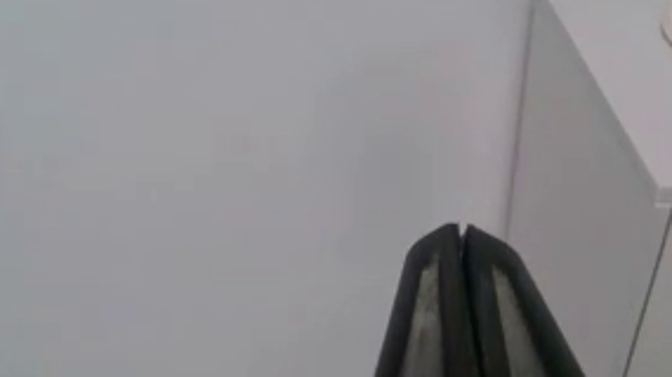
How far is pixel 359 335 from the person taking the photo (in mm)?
699

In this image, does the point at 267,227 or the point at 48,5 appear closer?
the point at 48,5

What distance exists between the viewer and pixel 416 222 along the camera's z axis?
62.4 cm

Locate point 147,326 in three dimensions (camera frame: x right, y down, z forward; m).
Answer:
(-0.165, 0.122, 0.684)

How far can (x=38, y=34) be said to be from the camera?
529 mm

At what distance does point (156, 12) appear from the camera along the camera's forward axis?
0.52 meters

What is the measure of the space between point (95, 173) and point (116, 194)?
22mm

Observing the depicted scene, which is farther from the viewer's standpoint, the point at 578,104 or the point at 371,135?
the point at 371,135

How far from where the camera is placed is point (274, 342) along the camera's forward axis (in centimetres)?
70.2

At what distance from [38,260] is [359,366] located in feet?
0.96

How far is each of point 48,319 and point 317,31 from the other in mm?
348

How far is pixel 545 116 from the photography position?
1.612ft

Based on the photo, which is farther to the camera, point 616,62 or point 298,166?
point 298,166

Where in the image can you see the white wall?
[168,133]

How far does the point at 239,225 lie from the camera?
24.53 inches

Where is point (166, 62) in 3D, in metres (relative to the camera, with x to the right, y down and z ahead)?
(-0.113, -0.083, 0.542)

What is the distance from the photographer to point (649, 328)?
343 millimetres

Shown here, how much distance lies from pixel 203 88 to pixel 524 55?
0.22 metres
